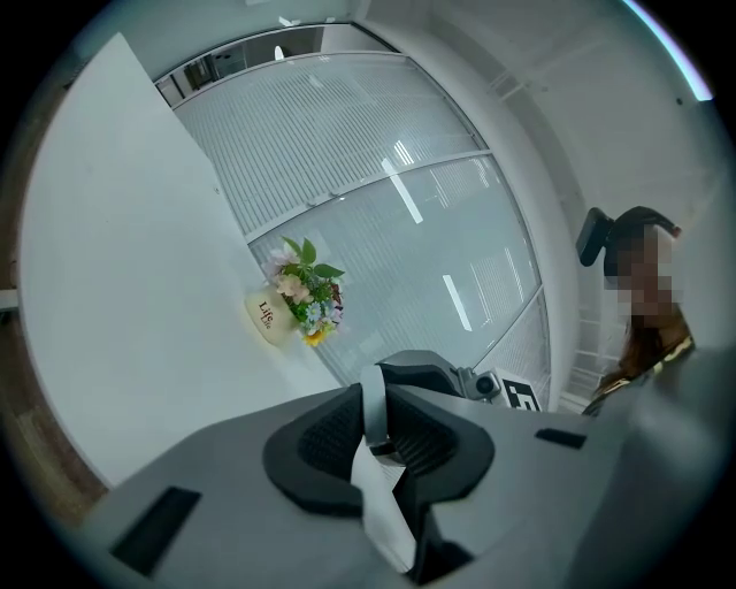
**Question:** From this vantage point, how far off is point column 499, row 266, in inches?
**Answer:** 34.5 in

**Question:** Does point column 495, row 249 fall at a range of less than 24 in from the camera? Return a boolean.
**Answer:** False

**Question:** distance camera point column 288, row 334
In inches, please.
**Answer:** 13.5 in

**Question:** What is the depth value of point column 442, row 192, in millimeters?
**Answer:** 745 mm

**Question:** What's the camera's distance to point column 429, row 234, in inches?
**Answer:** 28.9 in

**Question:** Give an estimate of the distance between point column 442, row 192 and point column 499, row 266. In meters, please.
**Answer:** 0.547 m

